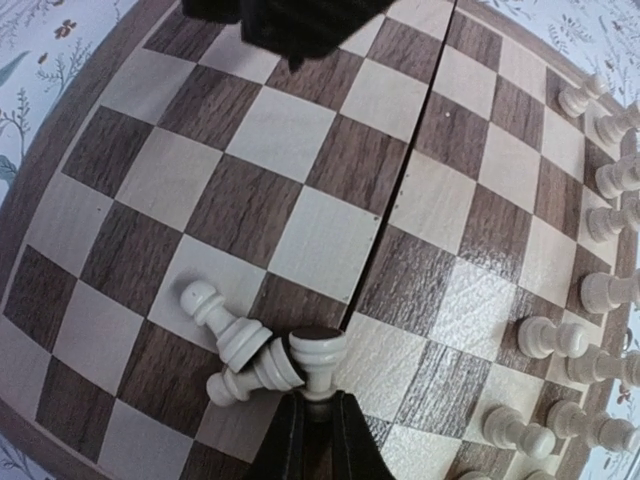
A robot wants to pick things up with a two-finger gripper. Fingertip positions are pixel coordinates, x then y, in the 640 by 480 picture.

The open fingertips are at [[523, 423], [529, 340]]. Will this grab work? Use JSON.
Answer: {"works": false, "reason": "finger_hits_object"}

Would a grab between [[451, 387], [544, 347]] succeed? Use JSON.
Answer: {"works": false, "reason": "misses"}

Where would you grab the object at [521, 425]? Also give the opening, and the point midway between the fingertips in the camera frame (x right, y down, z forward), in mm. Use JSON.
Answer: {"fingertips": [[468, 443], [540, 423]], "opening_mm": 34, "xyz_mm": [69, 72, 96]}

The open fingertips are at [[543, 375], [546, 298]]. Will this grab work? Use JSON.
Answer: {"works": true}

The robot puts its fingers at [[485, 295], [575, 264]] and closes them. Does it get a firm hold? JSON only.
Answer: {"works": false, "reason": "misses"}

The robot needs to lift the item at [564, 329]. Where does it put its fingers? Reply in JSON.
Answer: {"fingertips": [[510, 361], [567, 315]]}

